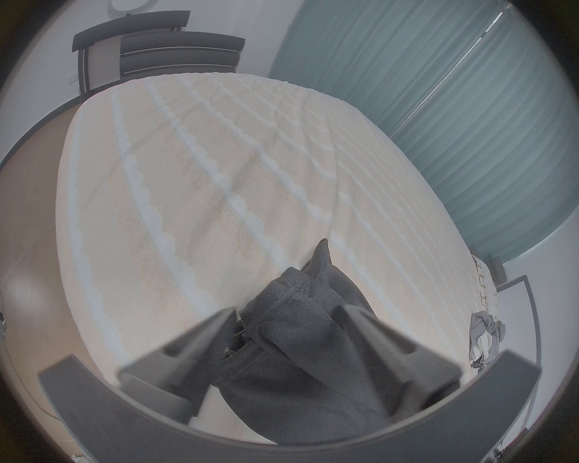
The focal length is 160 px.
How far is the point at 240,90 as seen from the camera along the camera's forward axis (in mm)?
282

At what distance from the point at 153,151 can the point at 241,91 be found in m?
0.29

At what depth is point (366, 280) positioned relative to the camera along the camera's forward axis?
17.8 cm

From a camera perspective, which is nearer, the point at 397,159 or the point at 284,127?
the point at 284,127

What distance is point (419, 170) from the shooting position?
106.2 centimetres

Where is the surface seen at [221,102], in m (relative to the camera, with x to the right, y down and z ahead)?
(-0.126, -0.244, 0.230)

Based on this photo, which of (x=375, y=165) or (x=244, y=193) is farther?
(x=375, y=165)

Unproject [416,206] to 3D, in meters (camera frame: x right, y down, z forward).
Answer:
(0.403, -0.080, 0.407)

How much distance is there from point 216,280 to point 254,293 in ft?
0.10

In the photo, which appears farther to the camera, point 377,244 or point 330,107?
point 330,107

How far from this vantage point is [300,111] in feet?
1.13

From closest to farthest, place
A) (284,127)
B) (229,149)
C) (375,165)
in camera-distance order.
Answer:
(229,149) → (284,127) → (375,165)

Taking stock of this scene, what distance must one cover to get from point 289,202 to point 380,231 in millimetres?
167

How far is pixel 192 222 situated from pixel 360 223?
0.705ft

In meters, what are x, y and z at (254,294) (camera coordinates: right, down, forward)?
(-0.027, 0.051, 0.121)

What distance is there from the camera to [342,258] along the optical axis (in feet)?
0.58

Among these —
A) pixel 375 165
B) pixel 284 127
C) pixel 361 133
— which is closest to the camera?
pixel 284 127

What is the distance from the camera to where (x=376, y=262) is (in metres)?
0.20

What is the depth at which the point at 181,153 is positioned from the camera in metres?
0.15

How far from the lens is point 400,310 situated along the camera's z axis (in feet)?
0.59

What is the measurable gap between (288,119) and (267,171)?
0.20m

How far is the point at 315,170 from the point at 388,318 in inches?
9.28

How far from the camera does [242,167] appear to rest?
17.4 centimetres
